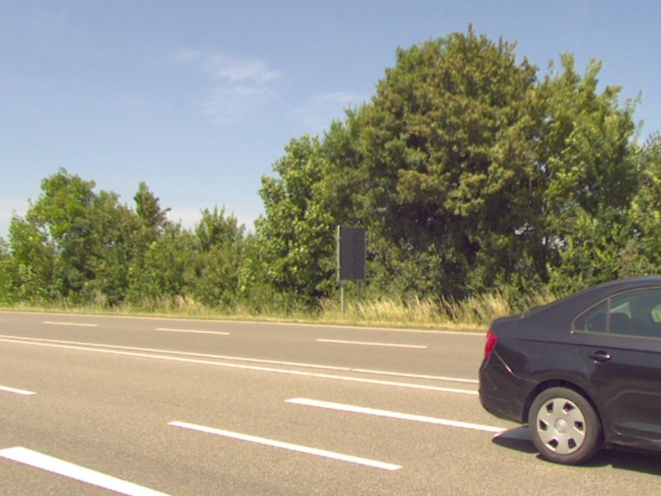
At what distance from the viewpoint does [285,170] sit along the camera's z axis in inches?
1252

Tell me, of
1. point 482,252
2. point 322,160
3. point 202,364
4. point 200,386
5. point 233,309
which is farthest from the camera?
point 233,309

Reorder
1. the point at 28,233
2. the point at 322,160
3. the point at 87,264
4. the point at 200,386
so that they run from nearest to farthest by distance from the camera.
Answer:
the point at 200,386, the point at 322,160, the point at 87,264, the point at 28,233

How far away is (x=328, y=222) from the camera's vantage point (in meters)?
30.5

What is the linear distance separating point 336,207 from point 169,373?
17038 millimetres

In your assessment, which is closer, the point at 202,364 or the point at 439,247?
the point at 202,364

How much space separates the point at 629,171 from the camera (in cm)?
2381

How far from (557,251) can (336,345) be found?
9.29 metres

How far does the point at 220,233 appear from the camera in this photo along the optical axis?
38001 millimetres

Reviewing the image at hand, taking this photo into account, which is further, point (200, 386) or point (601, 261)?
point (601, 261)

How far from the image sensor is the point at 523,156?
22.3 meters

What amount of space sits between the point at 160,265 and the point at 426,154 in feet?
49.2

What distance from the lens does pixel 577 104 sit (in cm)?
2366

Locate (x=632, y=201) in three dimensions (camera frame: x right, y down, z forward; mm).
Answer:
(8632, -1288, 22122)

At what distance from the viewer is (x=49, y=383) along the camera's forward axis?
1139 cm

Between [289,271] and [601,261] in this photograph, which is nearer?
[601,261]

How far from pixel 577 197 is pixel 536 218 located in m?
1.32

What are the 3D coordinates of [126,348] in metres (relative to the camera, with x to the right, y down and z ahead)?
(-4.22, 2.05, 16.80)

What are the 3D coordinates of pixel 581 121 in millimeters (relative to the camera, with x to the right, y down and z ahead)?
(7423, -3632, 23082)

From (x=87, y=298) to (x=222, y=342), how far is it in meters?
23.0

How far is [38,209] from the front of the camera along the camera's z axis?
1688 inches

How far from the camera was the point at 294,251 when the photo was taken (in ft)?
96.1

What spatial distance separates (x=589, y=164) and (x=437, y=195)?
4530 mm
